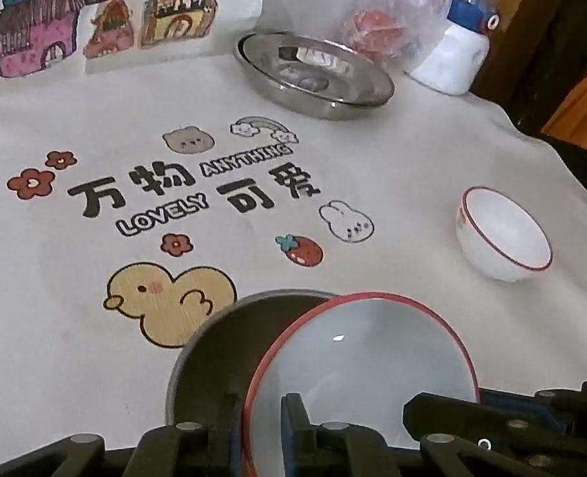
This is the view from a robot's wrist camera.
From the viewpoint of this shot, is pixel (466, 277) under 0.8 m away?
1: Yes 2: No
1: Yes

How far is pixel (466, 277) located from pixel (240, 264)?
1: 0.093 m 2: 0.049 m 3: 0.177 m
3: 0.177 m

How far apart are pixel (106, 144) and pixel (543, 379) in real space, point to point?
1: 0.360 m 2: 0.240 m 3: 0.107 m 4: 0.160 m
1: 0.360 m

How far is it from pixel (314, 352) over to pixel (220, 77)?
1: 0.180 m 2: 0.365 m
2: 0.365 m

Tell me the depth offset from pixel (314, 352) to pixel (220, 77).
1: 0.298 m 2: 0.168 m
1: 0.298 m

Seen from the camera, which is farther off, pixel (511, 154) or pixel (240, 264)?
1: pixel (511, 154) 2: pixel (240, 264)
1: pixel (511, 154)

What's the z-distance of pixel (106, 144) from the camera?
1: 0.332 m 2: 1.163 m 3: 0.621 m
1: 0.332 m

